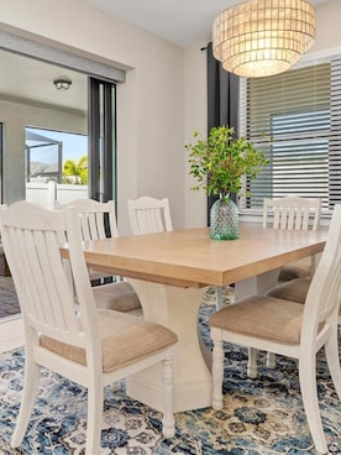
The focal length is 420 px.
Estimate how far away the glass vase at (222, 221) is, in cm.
241.0
